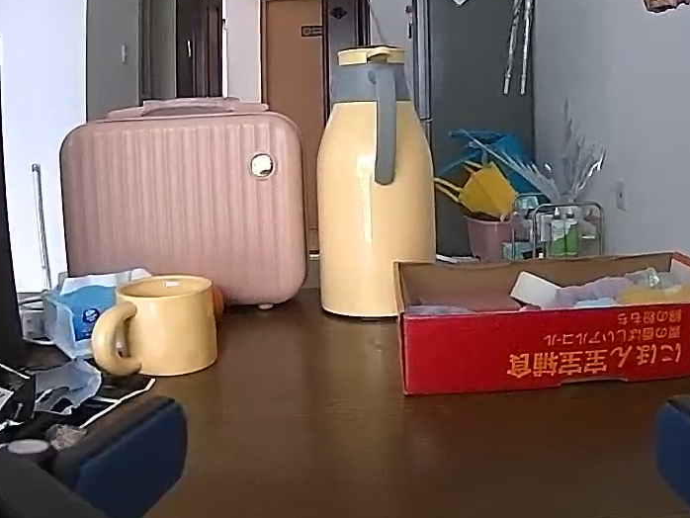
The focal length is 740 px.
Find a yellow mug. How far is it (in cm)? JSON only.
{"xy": [162, 326], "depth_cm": 64.5}
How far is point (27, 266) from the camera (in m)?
2.914
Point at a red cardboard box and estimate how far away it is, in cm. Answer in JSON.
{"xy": [577, 351], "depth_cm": 60.9}
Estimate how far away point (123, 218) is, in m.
0.843
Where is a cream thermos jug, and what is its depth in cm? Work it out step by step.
Position in the image: (375, 193)
Edges: (315, 185), (432, 181)
Size in the image = √((432 − 315)² + (185 − 181)²) = 117 px
True size ≈ 13.8 cm
Distance = focal length × true size ÷ size in the image = 740 × 13.8 ÷ 117 = 87.3 cm
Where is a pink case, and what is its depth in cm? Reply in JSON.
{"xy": [187, 203], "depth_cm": 85.4}
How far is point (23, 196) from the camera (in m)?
2.872
